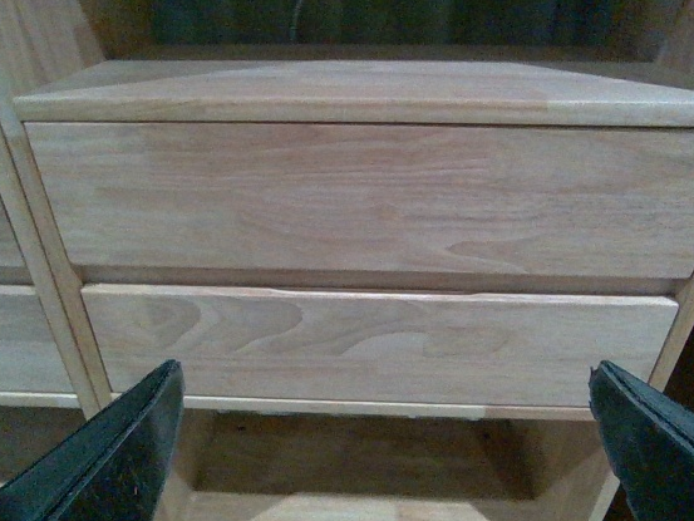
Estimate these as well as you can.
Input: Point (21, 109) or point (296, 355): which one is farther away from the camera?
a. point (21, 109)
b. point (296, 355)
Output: b
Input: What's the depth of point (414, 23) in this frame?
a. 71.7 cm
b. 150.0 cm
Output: a
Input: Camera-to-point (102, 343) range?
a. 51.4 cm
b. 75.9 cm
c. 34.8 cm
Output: a
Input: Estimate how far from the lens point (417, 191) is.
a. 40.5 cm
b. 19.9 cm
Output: a
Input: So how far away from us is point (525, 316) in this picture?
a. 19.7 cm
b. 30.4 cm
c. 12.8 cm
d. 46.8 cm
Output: d
